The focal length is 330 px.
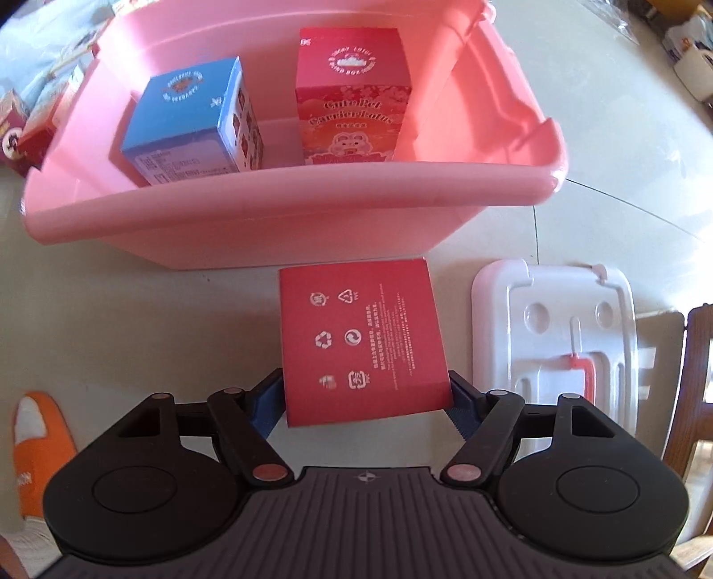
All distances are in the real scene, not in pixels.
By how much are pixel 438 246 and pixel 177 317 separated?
225 mm

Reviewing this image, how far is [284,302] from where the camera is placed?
12.5 cm

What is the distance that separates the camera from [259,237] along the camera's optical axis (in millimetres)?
172

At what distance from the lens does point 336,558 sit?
0.039 meters

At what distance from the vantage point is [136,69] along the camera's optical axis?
0.162 meters

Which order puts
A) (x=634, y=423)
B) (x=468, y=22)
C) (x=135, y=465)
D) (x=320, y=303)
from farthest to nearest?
1. (x=634, y=423)
2. (x=468, y=22)
3. (x=320, y=303)
4. (x=135, y=465)

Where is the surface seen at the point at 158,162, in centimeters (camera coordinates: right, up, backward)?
(-13.0, 8.5, -16.8)

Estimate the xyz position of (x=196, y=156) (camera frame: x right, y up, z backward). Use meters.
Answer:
(-0.104, 0.087, -0.173)

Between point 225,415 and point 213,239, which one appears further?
point 213,239

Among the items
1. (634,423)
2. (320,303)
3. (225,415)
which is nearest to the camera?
(225,415)

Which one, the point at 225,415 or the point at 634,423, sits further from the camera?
the point at 634,423

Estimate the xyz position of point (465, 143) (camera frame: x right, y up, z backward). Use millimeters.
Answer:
(65, 98, -190)

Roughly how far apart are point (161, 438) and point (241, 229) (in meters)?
0.116

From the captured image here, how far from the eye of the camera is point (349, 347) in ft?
0.398

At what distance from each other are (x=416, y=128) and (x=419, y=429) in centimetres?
25.1

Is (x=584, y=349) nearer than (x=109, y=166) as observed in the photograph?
No

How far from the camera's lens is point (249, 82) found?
8.73 inches

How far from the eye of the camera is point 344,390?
11.6cm

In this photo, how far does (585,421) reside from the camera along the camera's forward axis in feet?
0.250

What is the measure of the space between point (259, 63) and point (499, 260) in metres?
0.256

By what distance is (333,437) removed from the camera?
0.235 metres

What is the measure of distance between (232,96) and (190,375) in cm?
20.8

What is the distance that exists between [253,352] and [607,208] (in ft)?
1.317
